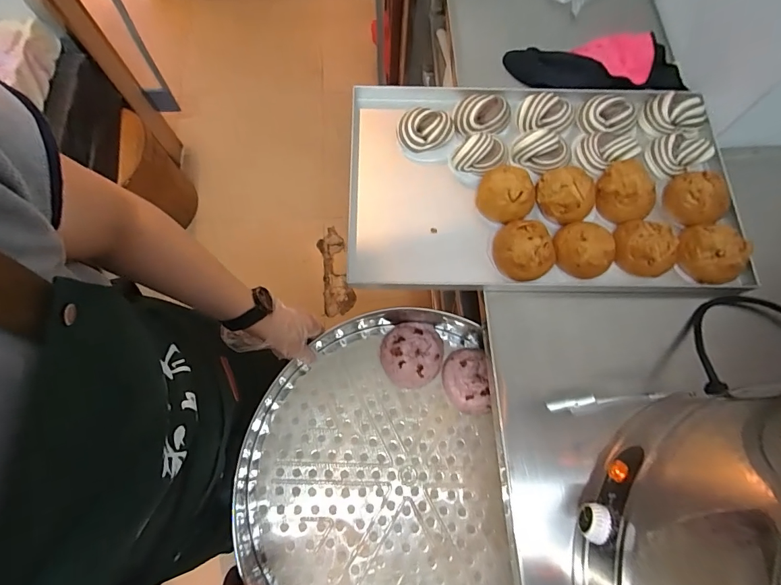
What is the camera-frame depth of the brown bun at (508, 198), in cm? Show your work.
Edges: (475, 195), (535, 195)
True size across the line of sight ≈ 9.1 cm
Size in pixels = 535 − 475 = 60 px
Focal length ≈ 400 px
Distance from the camera = focal length × true size ÷ size in pixels = 400 × 9.1 ÷ 60 = 60.7 cm
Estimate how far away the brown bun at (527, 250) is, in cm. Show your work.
Edges: (491, 253), (555, 253)
True size across the line of sight ≈ 9.2 cm
Size in pixels = 555 − 491 = 64 px
Distance from the camera = focal length × true size ÷ size in pixels = 400 × 9.2 ÷ 64 = 57.5 cm
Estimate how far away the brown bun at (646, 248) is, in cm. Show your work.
Edges: (614, 243), (678, 243)
True size across the line of sight ≈ 9.3 cm
Size in pixels = 678 − 614 = 64 px
Distance from the camera = focal length × true size ÷ size in pixels = 400 × 9.3 ÷ 64 = 58.1 cm
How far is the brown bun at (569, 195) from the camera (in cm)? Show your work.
Edges: (535, 195), (595, 195)
True size across the line of sight ≈ 9.1 cm
Size in pixels = 595 − 535 = 60 px
Distance from the camera = focal length × true size ÷ size in pixels = 400 × 9.1 ÷ 60 = 60.7 cm
